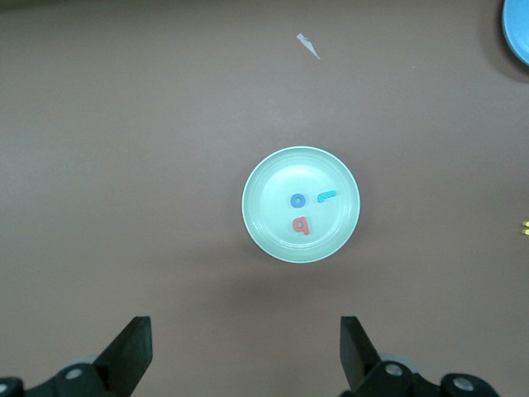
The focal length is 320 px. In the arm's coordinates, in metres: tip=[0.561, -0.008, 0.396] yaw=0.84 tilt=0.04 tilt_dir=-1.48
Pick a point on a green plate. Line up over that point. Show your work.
Green plate: at (264, 211)
Going straight down, the gripper lands at: (268, 210)
Error right in the image ≈ -0.005 m
Error up in the image ≈ 0.000 m
Image right, in the arm's axes = (cos(yaw), sin(yaw)) = (cos(0.84), sin(0.84)) = (0.667, 0.745)
Image up, in the arm's axes = (-sin(yaw), cos(yaw)) = (-0.745, 0.667)
Move = error right × image right + error up × image up = -0.005 × (0.667, 0.745) + 0.000 × (-0.745, 0.667) = (-0.003, -0.004) m
Goal = tip + move = (0.561, -0.008) + (-0.003, -0.004) = (0.558, -0.012) m
Distance to move = √((-0.003)² + (-0.004)²) = 0.005 m
Lined up before moving (within 0.02 m)? 0.005 < 0.02, so yes
